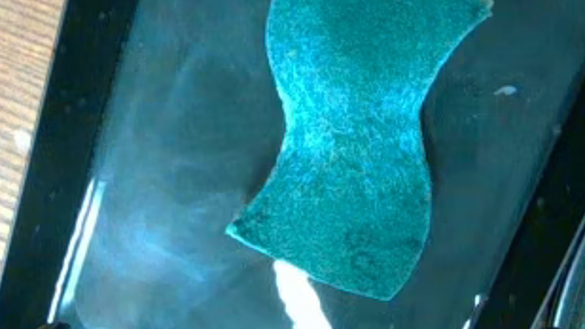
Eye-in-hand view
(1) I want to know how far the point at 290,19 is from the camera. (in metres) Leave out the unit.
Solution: 0.209
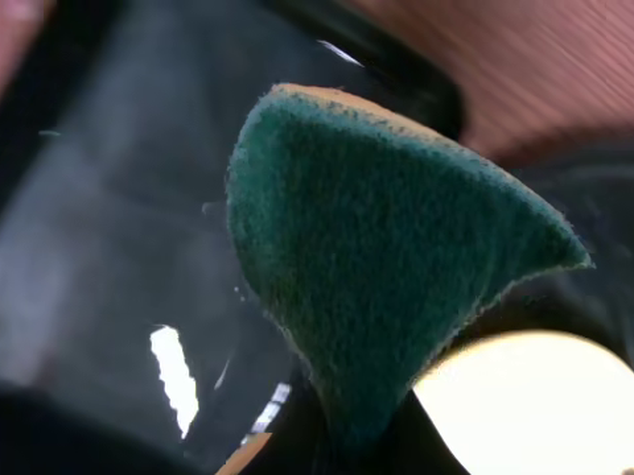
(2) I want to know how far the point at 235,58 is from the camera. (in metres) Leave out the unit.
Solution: 0.234
